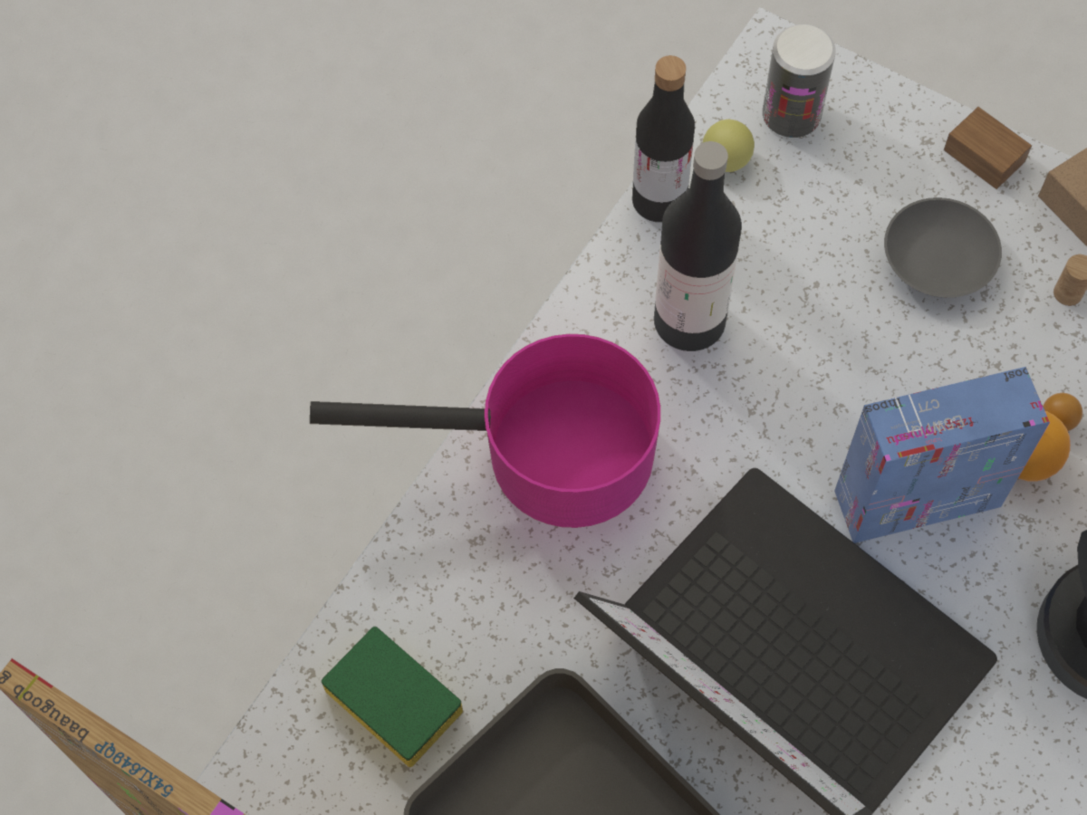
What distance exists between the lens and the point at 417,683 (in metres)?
1.61

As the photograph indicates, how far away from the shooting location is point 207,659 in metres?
2.61

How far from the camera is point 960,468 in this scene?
1585 millimetres

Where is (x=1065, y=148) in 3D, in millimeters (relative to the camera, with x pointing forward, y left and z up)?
(3002, -909, 452)

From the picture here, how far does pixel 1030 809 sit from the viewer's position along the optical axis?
1580mm

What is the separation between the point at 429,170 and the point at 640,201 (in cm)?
120.7

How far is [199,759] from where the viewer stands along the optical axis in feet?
8.35

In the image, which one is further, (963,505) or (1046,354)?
(1046,354)

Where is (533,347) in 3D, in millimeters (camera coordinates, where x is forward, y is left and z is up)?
(1696, 9, 59)

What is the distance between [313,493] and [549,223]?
0.62m

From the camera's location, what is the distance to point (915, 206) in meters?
1.84

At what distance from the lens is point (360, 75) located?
3.09 metres

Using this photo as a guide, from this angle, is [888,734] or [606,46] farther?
[606,46]

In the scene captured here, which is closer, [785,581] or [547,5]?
[785,581]

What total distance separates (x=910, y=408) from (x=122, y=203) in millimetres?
1813

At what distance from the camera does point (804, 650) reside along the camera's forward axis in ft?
5.37

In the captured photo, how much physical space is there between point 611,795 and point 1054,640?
0.44 metres
